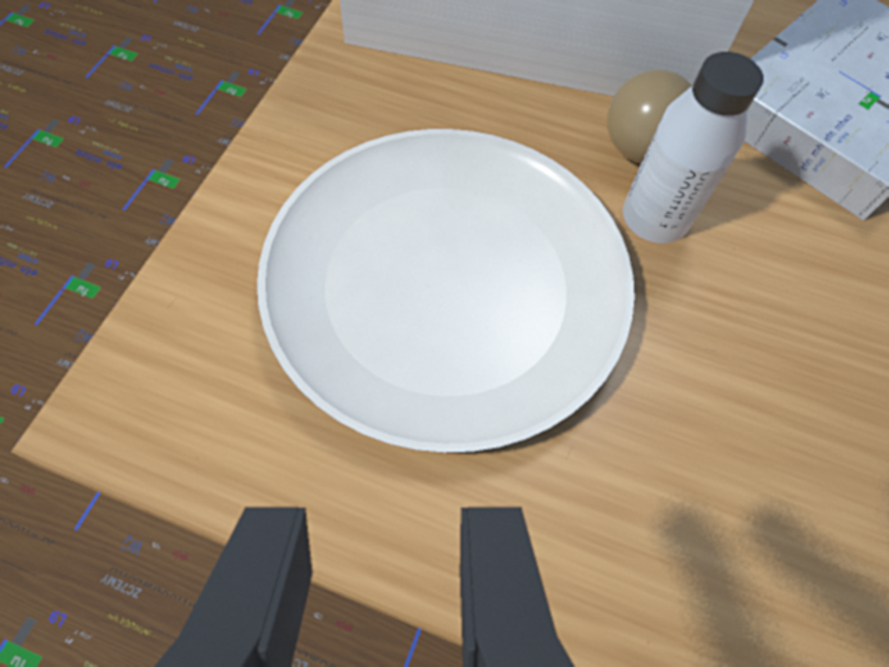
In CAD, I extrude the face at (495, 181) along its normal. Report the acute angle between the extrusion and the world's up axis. ~20°.
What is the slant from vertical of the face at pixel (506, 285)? ~90°.
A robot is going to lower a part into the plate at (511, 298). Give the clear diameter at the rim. ~20 cm.
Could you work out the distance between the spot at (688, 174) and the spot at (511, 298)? ~12 cm.
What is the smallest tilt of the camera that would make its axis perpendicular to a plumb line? ~63°.
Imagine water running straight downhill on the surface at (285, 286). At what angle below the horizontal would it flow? ~26°.
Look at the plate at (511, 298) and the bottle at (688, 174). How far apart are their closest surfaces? ~2 cm.
